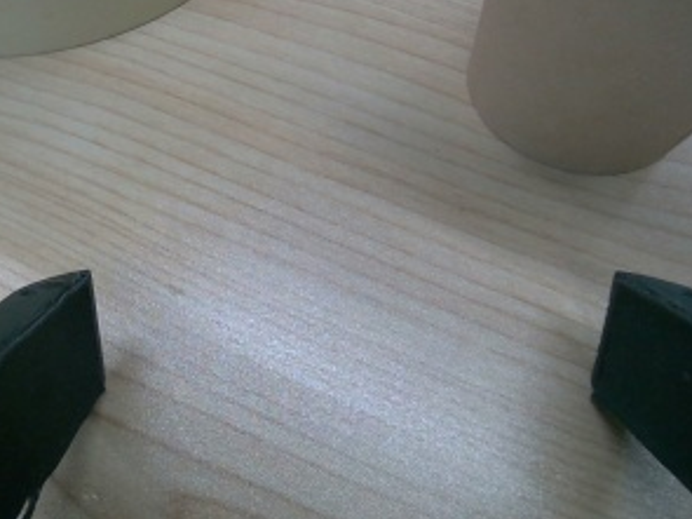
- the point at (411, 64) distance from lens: 13.5 cm
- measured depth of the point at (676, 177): 12.5 cm
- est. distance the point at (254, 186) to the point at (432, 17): 7.3 cm
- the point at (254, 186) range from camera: 11.6 cm
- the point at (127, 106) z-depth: 12.4 cm
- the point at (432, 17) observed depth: 14.4 cm
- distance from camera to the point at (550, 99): 10.7 cm
